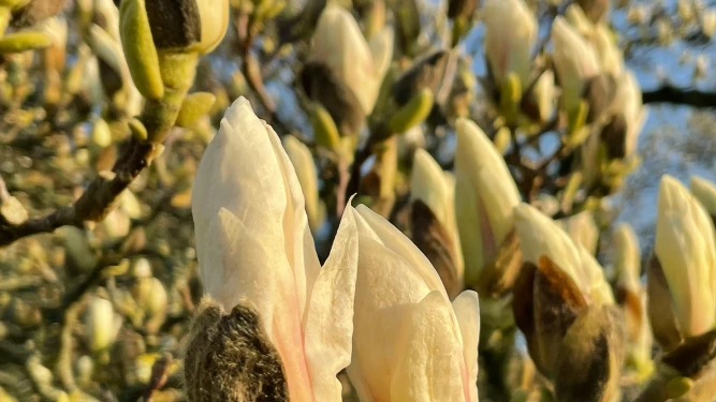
Query: Compute the depth of the cream colored petal at pixel (333, 332) in camera coordinates.
[A] 24.5 cm [B] 34.7 cm [C] 12.2 cm [D] 17.3 cm
Result: A
Query: Compute the depth of the unopened flower bud at pixel (682, 268) in camera coordinates.
[A] 35.6 cm [B] 21.9 cm [C] 58.1 cm
Result: A
Query: Compute the depth of the tree branch at pixel (698, 99) in camera coordinates.
[A] 85.9 cm [B] 385.2 cm [C] 181.9 cm [D] 40.6 cm
Result: C
Query: how far is it the cream colored petal at pixel (333, 332) to the unopened flower bud at pixel (682, 268)
[A] 7.4 cm [B] 14.8 cm [C] 58.1 cm [D] 29.3 cm
Result: B
